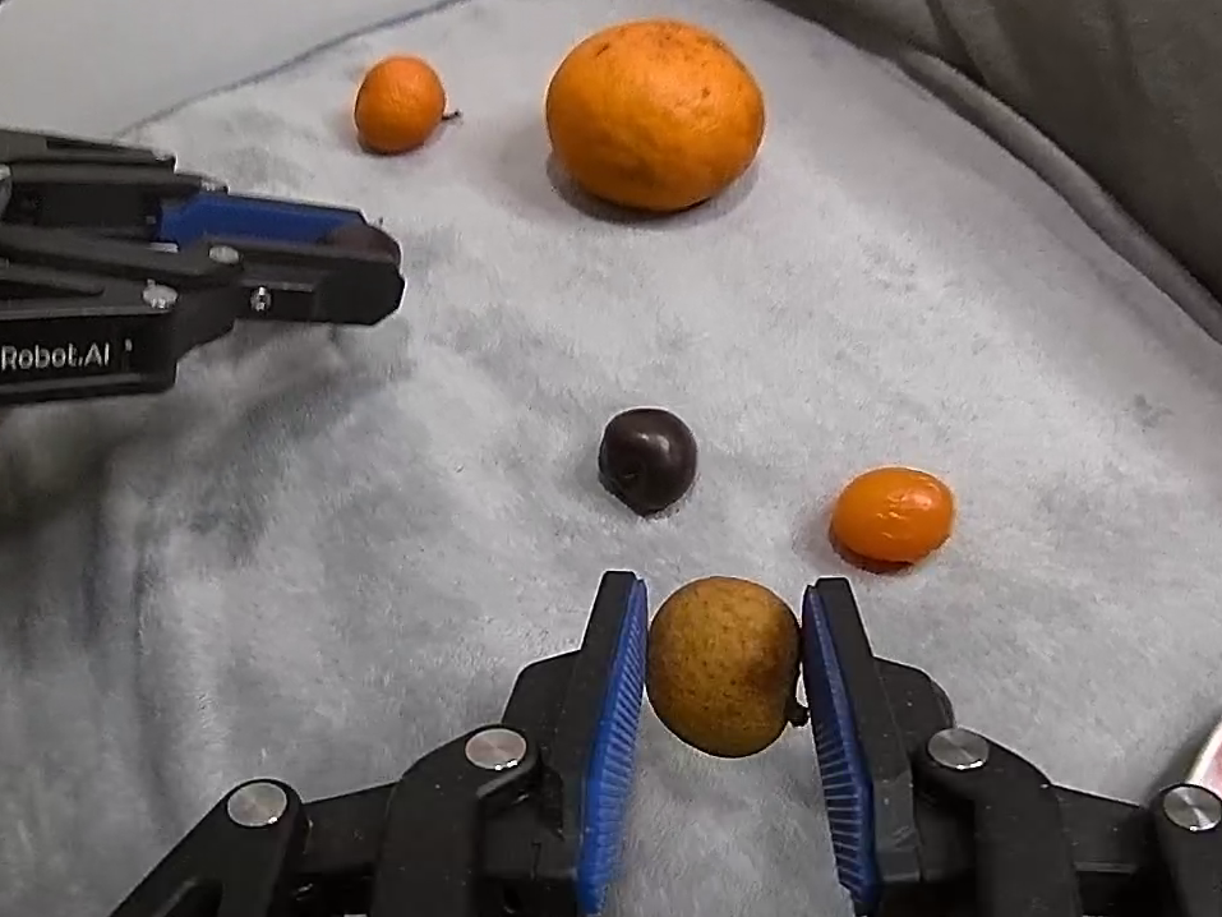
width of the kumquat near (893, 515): 29 mm
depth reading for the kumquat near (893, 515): 178 mm
